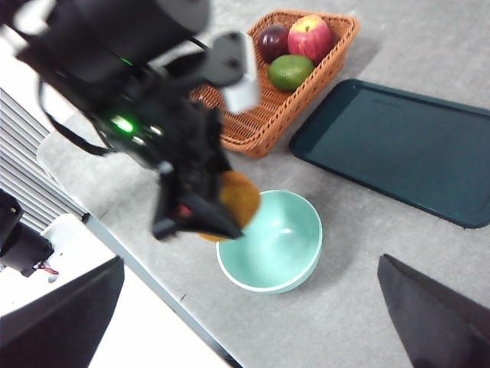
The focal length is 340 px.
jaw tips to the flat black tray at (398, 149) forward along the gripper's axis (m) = 0.32
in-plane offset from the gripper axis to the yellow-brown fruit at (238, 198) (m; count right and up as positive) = [-0.01, -0.05]
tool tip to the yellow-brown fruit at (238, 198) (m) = 0.18
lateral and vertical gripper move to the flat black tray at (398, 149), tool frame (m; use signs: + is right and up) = [0.19, -0.05]
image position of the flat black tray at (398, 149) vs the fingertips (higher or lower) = higher
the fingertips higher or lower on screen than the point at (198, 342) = higher
